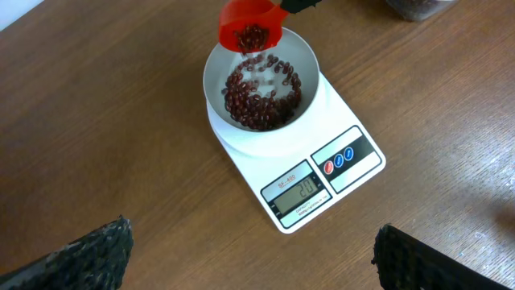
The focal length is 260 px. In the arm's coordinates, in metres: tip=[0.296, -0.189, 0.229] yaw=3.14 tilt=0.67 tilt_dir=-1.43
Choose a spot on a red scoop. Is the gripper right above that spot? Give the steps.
Red scoop: pixel (238, 15)
Spot straight below the gripper: (277, 212)
Offset right in the picture: about -0.026 m
Offset up in the picture: about 0.161 m
Picture right, in the arm's axes = (cos(yaw), sin(yaw)) = (cos(3.14), sin(3.14)) = (-1.000, 0.002)
Picture up, in the arm's axes = (-sin(yaw), cos(yaw)) = (-0.002, -1.000)
Move = offset right * picture right + offset up * picture up = -0.026 * (-1.000, 0.002) + 0.161 * (-0.002, -1.000) = (0.026, -0.161) m
Target = tip + move = (0.296, -0.189) + (0.026, -0.161) = (0.322, -0.350) m
Distance to move = sqrt(0.026^2 + (-0.161)^2) = 0.163 m
Lined up (within 0.02 m)? 0.163 >= 0.02, so no
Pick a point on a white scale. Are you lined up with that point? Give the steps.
White scale: pixel (306, 163)
Spot straight below the gripper: (277, 212)
Offset right in the picture: about 0.035 m
Offset up in the picture: about 0.056 m
Picture right, in the arm's axes = (cos(yaw), sin(yaw)) = (cos(3.14), sin(3.14)) = (-1.000, 0.002)
Picture up, in the arm's axes = (-sin(yaw), cos(yaw)) = (-0.002, -1.000)
Move = offset right * picture right + offset up * picture up = 0.035 * (-1.000, 0.002) + 0.056 * (-0.002, -1.000) = (-0.035, -0.056) m
Target = tip + move = (0.296, -0.189) + (-0.035, -0.056) = (0.261, -0.245) m
Distance to move = sqrt((-0.035)^2 + (-0.056)^2) = 0.066 m
Lined up (within 0.02 m)? 0.066 >= 0.02, so no
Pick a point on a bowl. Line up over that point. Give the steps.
Bowl: pixel (292, 51)
Spot straight below the gripper: (277, 212)
Offset right in the picture: about 0.019 m
Offset up in the picture: about 0.176 m
Picture right, in the arm's axes = (cos(yaw), sin(yaw)) = (cos(3.14), sin(3.14)) = (-1.000, 0.002)
Picture up, in the arm's axes = (-sin(yaw), cos(yaw)) = (-0.002, -1.000)
Move = offset right * picture right + offset up * picture up = 0.019 * (-1.000, 0.002) + 0.176 * (-0.002, -1.000) = (-0.019, -0.176) m
Target = tip + move = (0.296, -0.189) + (-0.019, -0.176) = (0.277, -0.365) m
Distance to move = sqrt((-0.019)^2 + (-0.176)^2) = 0.177 m
Lined up before moving (within 0.02 m)? 0.177 >= 0.02, so no
